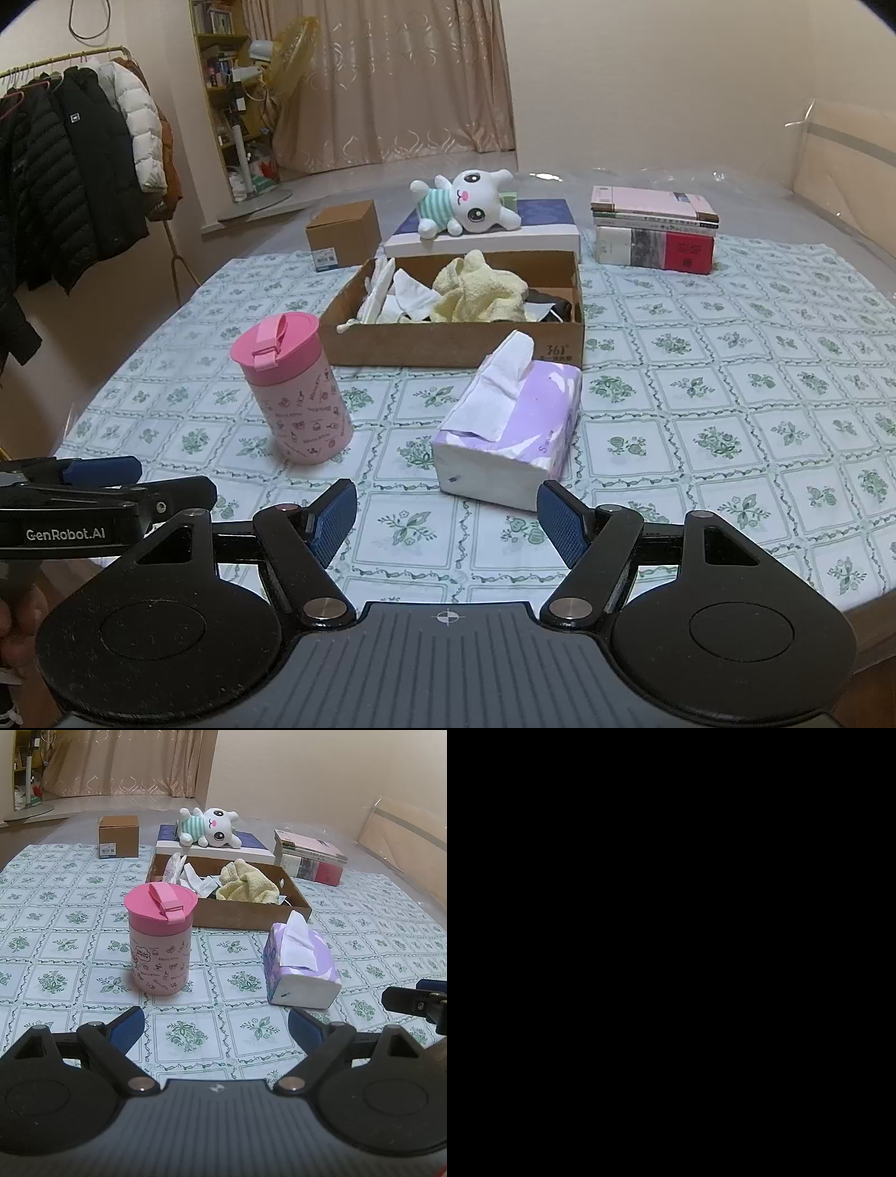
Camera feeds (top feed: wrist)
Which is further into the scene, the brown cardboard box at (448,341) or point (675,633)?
The brown cardboard box at (448,341).
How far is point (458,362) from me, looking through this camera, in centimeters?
50.3 cm.
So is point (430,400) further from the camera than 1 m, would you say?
No.
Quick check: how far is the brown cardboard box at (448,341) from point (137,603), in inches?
17.7 in.
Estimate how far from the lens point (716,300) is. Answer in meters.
0.548 m.
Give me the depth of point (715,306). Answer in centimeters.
53.9 cm.
